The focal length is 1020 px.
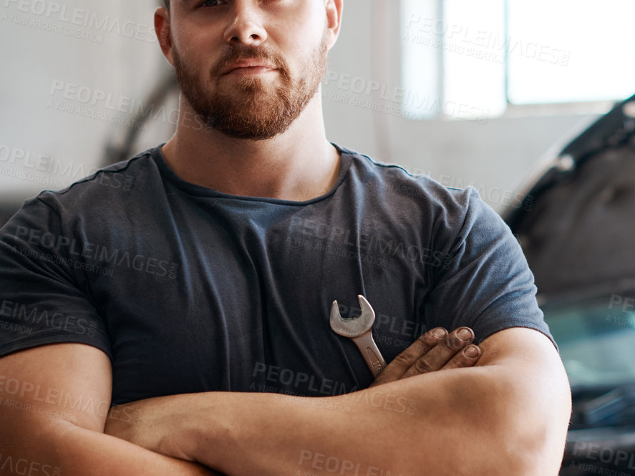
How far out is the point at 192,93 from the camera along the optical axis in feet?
4.20

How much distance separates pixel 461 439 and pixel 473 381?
67 mm

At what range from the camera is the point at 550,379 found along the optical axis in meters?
1.17

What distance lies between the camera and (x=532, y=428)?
1128 millimetres

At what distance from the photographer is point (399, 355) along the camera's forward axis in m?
1.22

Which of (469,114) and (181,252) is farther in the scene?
(469,114)

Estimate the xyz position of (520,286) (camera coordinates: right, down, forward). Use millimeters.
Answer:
(259, 62, 1289)

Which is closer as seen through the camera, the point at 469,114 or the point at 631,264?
the point at 631,264

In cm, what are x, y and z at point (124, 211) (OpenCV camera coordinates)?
(-24, -3, 127)

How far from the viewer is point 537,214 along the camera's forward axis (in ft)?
7.46

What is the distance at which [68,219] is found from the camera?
4.08 feet

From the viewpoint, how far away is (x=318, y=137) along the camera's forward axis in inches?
52.2

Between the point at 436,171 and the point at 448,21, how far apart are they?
2.83 ft

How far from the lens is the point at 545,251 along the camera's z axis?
7.57 feet

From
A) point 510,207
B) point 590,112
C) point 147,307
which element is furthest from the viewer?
point 590,112

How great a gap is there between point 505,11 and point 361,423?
14.9ft

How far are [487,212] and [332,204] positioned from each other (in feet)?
0.71

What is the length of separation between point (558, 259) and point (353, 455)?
135 cm

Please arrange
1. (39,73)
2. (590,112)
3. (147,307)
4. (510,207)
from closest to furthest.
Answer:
(147,307), (510,207), (590,112), (39,73)

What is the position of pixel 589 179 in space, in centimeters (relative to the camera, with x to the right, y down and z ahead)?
(62, -13, 229)

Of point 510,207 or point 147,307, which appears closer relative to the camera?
point 147,307

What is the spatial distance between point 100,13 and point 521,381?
5446mm

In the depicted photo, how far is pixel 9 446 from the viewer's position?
1.13 meters
